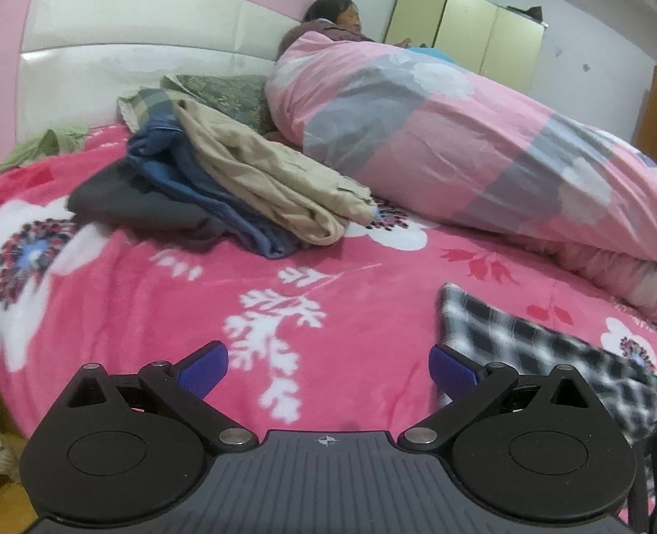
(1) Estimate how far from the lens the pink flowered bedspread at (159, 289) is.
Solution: About 22.6 centimeters from the camera.
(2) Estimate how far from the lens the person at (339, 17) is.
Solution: About 87.6 centimeters from the camera.
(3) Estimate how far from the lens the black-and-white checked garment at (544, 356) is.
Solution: About 28.1 centimeters from the camera.
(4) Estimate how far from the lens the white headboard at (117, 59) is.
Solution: About 45.4 centimeters from the camera.
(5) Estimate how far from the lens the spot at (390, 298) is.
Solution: About 31.9 centimeters from the camera.
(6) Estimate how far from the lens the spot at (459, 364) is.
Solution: About 10.7 centimeters from the camera.
